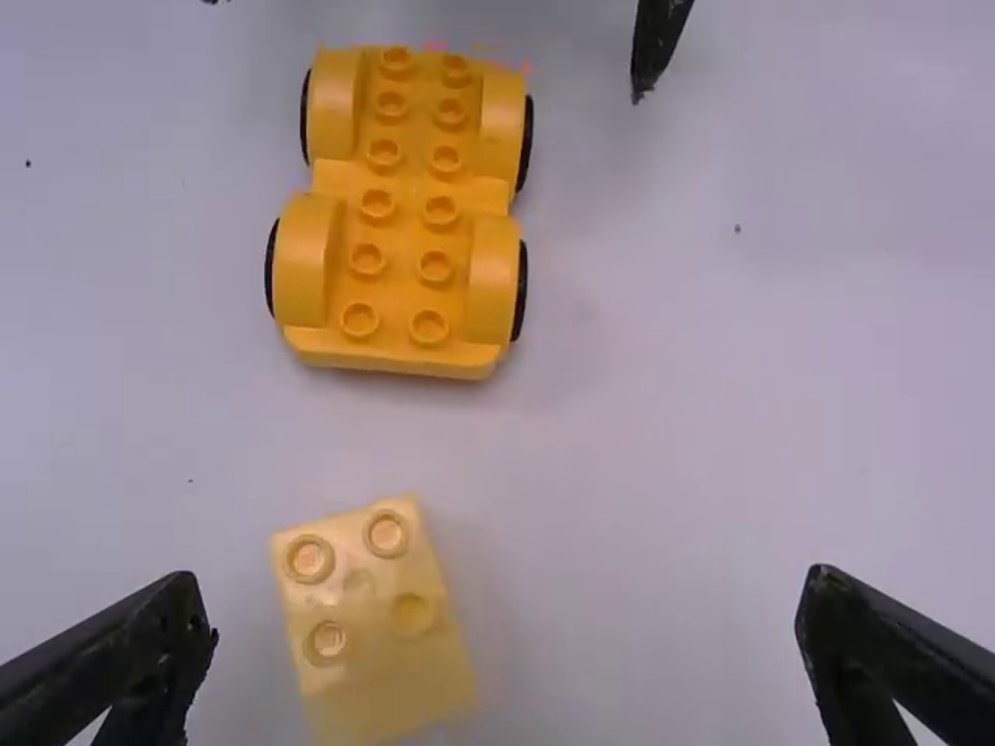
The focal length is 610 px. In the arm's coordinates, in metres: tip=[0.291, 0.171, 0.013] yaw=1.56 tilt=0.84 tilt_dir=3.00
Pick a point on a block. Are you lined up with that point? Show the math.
Block: pixel (372, 628)
Going straight down, the gripper lands at: (473, 610)
Gap right in the picture: about -0.022 m
Gap up in the picture: about -0.004 m
Picture right, in the arm's axes = (cos(yaw), sin(yaw)) = (cos(1.56), sin(1.56)) = (0.011, 1.000)
Picture up, in the arm's axes = (-sin(yaw), cos(yaw)) = (-1.000, 0.011)
Move = gap right * picture right + gap up * picture up = -0.022 * (0.011, 1.000) + (-0.004) * (-1.000, 0.011) = (0.004, -0.022) m
New position = tip + move = (0.291, 0.171) + (0.004, -0.022) = (0.295, 0.149) m
Length of the move = sqrt(0.004^2 + (-0.022)^2) = 0.022 m
Lined up (within 0.02 m)? 0.022 >= 0.02, so no
